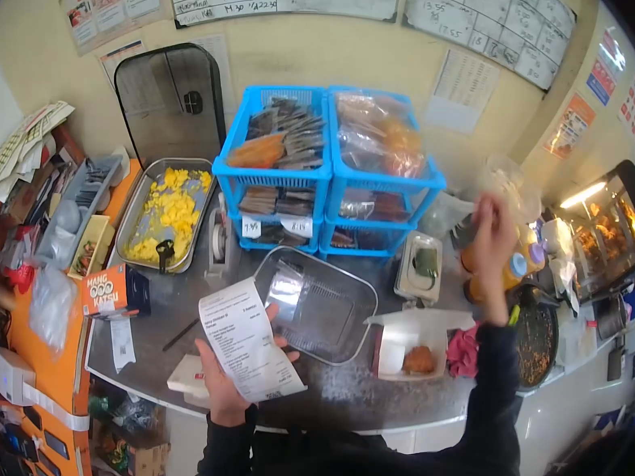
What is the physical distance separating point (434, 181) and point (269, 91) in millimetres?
433

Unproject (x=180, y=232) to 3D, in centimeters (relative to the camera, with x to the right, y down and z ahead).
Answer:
(-39.4, -1.7, 64.6)

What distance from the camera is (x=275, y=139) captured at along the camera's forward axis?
387 mm

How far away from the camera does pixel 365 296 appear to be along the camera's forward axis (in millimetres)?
625

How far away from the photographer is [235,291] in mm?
291

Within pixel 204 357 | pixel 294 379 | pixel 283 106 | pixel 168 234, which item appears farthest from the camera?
pixel 168 234

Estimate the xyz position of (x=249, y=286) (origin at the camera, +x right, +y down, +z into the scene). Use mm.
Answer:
(-83, 60, 296)

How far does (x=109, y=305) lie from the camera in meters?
0.420

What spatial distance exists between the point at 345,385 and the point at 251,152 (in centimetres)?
53.8

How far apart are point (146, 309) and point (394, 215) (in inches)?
25.92

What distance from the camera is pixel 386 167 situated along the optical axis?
42.9 centimetres

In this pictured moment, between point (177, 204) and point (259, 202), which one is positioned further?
point (177, 204)

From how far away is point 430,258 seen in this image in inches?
22.66

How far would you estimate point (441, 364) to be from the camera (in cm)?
51.8

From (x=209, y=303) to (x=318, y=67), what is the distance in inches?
26.65

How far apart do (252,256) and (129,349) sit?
1.461 feet

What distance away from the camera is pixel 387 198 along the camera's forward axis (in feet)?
1.830

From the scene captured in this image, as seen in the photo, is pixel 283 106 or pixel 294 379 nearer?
pixel 294 379

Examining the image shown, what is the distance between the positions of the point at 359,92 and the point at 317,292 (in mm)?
485

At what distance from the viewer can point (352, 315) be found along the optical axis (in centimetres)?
59.7

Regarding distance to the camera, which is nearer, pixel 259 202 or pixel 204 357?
pixel 204 357

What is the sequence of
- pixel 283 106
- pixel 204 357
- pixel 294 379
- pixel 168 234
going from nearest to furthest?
pixel 204 357, pixel 294 379, pixel 283 106, pixel 168 234

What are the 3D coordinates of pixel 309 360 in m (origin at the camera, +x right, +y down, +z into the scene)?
(-0.016, 0.291, 0.542)
